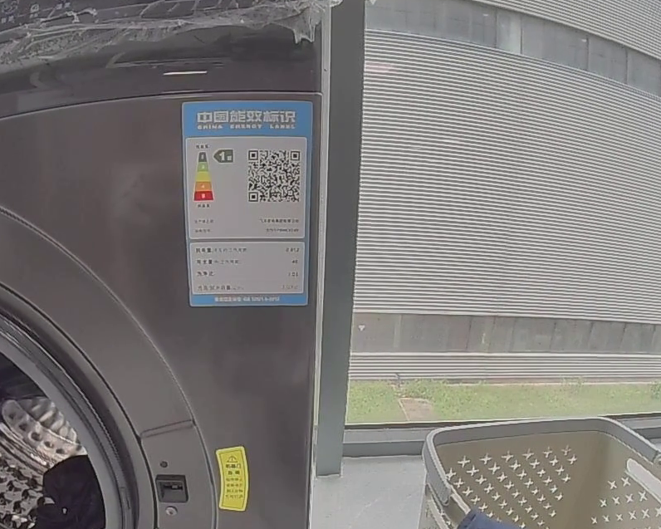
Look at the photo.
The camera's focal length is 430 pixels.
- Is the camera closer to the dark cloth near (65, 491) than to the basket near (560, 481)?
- yes
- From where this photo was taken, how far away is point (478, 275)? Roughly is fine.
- about 110 cm
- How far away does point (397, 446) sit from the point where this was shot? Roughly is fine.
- about 107 cm
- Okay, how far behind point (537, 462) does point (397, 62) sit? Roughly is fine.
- about 36 cm
